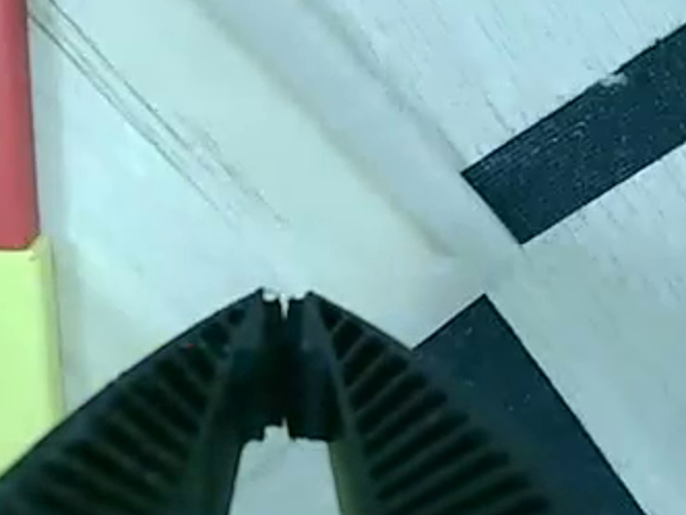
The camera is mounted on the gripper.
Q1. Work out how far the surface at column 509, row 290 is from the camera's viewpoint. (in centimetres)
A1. about 17.7 centimetres

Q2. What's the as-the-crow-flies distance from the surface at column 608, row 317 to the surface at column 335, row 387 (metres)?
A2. about 0.088 metres

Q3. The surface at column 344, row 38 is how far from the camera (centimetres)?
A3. about 15.8 centimetres

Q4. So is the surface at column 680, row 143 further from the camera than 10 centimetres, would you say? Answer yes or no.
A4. yes

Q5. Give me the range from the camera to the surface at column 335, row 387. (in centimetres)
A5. about 10.9 centimetres

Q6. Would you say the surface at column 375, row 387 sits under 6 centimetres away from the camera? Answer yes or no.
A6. no

